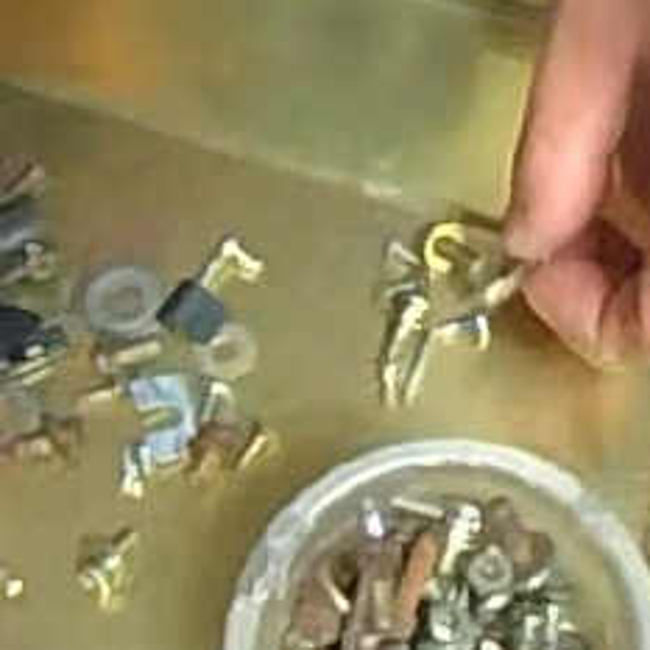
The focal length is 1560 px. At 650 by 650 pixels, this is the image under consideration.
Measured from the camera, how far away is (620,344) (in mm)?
279

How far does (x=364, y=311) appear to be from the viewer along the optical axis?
337mm

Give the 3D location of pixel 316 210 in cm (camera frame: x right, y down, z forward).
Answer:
(-0.2, -2.5, 34.5)

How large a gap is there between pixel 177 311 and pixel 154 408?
22 mm

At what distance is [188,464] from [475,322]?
6.7 cm

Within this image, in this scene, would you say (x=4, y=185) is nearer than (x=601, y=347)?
No

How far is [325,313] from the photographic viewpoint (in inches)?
13.30

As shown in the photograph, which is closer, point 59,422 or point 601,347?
point 601,347

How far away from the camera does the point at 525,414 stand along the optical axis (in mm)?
327

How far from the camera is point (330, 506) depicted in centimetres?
25.1

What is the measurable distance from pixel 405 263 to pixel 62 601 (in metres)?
0.100

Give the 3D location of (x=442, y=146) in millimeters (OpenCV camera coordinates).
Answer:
(26, -39, 340)

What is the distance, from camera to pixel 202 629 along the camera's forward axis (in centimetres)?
30.8

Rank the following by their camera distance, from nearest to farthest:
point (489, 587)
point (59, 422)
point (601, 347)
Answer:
point (489, 587) < point (601, 347) < point (59, 422)

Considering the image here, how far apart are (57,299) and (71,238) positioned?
0.014 meters

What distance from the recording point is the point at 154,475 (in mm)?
321

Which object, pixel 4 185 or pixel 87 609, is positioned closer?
pixel 87 609

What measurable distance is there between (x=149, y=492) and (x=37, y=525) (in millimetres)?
23

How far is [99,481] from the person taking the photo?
1.052ft

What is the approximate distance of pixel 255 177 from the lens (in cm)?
34.8

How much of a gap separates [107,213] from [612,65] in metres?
0.125

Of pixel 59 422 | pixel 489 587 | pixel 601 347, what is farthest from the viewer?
pixel 59 422

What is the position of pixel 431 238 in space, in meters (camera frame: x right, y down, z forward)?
(0.023, -0.018, 0.333)
